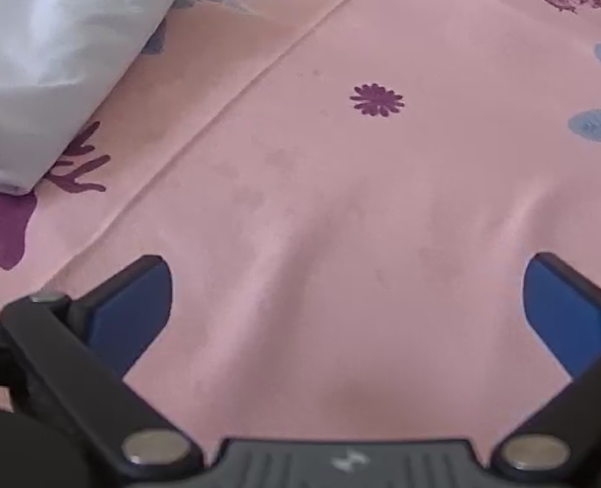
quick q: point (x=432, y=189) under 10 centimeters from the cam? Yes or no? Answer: No.
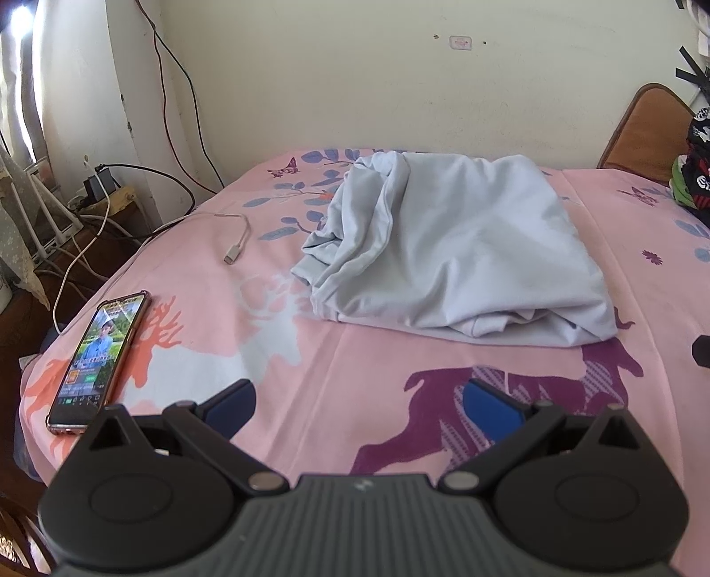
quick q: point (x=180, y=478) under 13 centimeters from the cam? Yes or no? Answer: Yes.
